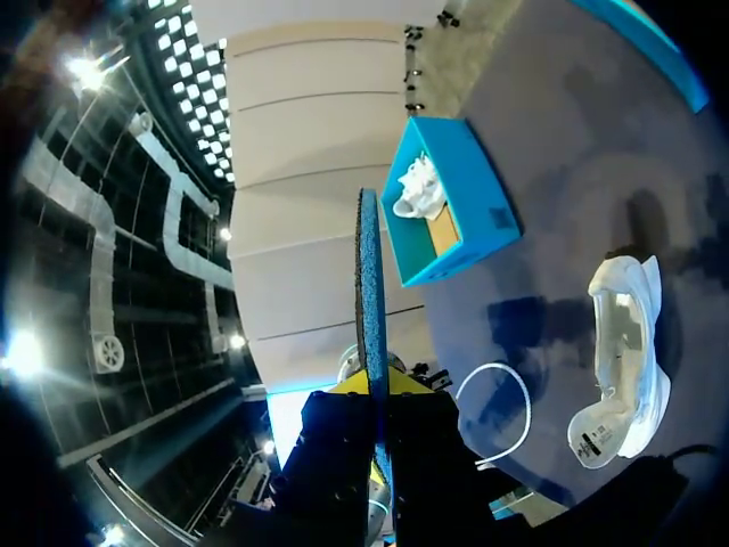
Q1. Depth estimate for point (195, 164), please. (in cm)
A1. ~375.4 centimeters.

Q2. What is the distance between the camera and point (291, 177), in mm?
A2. ~2002 millimeters.

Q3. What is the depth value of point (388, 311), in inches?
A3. ~77.0 inches.

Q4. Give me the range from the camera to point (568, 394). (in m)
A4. ~0.300 meters.

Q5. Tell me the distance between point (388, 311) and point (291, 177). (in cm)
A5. ~152.9 centimeters.

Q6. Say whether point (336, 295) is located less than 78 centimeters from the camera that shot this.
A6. No.

